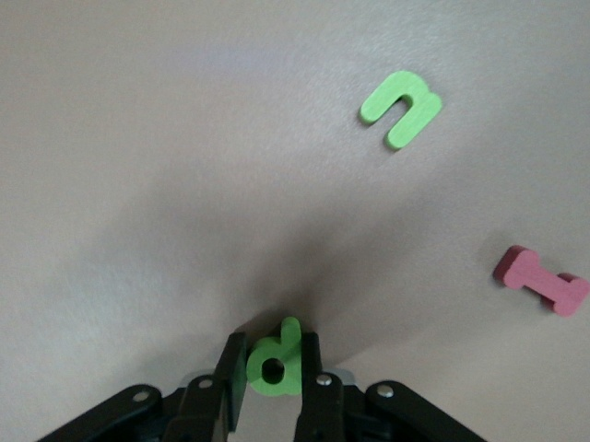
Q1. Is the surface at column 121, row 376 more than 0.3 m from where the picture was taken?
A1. no

